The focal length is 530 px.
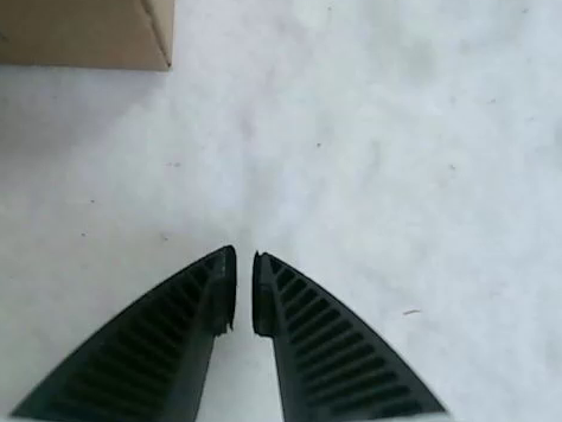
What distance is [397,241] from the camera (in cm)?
15.5

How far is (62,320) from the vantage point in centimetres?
14.5

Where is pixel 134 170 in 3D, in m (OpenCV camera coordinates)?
(-0.041, -0.011, 0.149)

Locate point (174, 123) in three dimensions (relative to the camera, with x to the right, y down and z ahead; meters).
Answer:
(-0.030, -0.025, 0.151)

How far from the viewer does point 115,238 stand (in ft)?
0.483

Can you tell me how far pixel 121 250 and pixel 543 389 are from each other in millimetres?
126

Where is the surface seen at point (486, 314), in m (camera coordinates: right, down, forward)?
(0.059, 0.030, 0.156)

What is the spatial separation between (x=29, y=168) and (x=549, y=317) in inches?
6.05

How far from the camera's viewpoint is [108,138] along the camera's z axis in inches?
5.86

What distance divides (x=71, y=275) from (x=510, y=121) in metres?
0.134

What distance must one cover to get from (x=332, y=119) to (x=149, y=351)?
0.087 meters

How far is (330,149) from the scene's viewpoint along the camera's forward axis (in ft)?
0.508

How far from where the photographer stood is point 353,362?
0.097m

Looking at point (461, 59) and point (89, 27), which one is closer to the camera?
point (89, 27)

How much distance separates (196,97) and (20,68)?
0.159ft

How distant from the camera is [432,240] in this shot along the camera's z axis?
0.156m

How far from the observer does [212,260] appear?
0.129m

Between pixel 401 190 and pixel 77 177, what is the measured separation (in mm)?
92

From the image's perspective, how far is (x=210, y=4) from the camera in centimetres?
15.4
